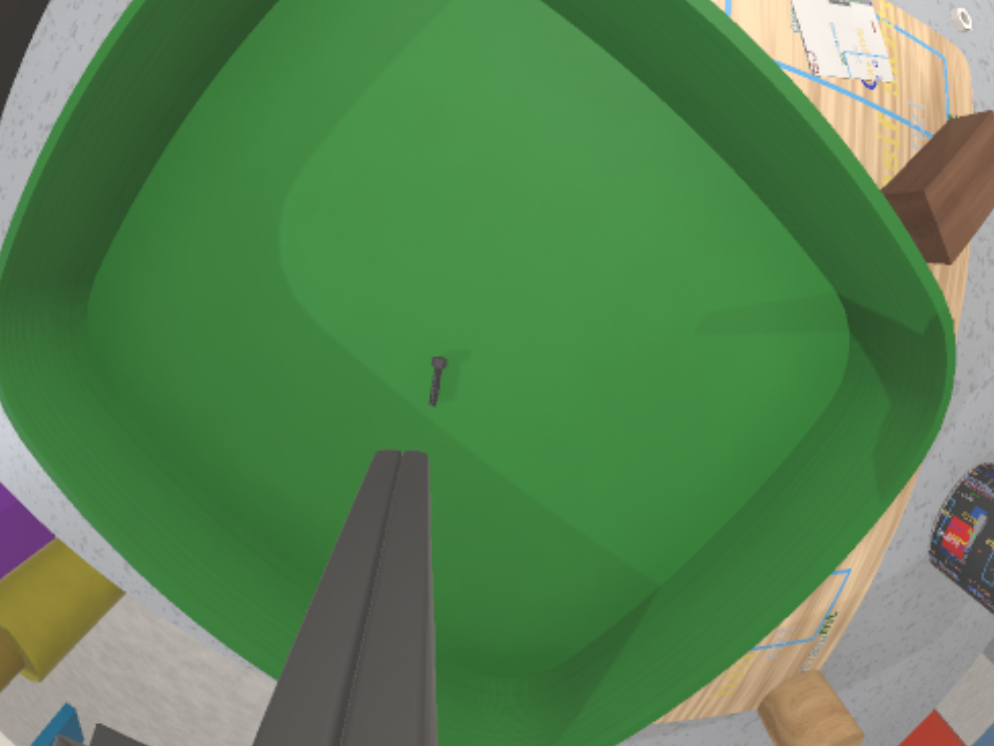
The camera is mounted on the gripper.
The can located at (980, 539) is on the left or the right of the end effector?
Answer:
right
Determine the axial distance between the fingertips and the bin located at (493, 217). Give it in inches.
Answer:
around 2.8 inches
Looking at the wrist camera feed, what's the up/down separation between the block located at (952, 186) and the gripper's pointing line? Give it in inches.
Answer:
up by 2.8 inches
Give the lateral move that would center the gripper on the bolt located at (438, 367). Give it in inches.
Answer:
right by 0.2 inches
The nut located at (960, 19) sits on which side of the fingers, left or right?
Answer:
right
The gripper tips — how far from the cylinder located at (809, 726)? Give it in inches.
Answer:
around 11.0 inches
